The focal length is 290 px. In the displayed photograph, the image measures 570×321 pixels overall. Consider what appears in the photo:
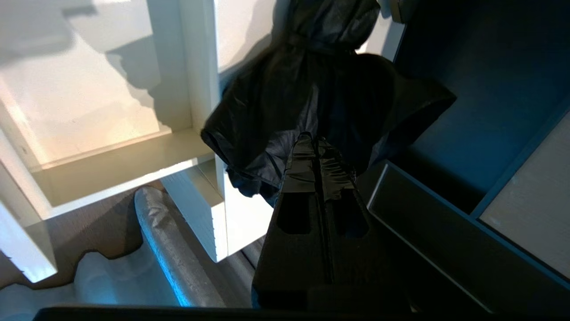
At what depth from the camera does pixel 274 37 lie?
26.0cm

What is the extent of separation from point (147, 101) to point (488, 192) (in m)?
0.533

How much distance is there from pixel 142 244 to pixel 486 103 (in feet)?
3.021

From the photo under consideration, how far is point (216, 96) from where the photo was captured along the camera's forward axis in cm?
26.0

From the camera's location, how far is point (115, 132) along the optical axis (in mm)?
333

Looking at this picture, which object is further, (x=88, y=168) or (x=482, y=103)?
(x=482, y=103)

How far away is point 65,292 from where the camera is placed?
740 mm

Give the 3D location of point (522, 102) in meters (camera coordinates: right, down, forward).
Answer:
(0.327, -0.084, 0.396)

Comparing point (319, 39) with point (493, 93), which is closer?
point (319, 39)

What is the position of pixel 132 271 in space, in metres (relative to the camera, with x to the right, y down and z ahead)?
(-0.421, 0.293, 0.767)

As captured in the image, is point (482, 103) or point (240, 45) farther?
point (482, 103)

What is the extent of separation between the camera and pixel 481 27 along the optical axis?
394 millimetres

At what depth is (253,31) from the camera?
24.3 centimetres

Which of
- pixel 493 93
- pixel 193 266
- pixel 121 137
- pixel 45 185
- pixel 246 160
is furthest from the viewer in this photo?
pixel 193 266

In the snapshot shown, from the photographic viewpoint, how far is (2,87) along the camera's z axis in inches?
9.73

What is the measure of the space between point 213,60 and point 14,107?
193 mm

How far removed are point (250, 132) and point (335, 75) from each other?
0.086m

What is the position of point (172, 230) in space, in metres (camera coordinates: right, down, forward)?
(-0.294, 0.172, 0.727)

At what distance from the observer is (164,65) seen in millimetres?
325

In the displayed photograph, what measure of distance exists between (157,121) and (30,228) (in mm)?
170

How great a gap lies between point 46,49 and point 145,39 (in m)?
0.085

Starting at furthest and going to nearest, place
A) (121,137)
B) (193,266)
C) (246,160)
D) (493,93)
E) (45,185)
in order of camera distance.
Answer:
(193,266), (493,93), (121,137), (45,185), (246,160)

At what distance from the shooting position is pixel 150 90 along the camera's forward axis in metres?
0.332
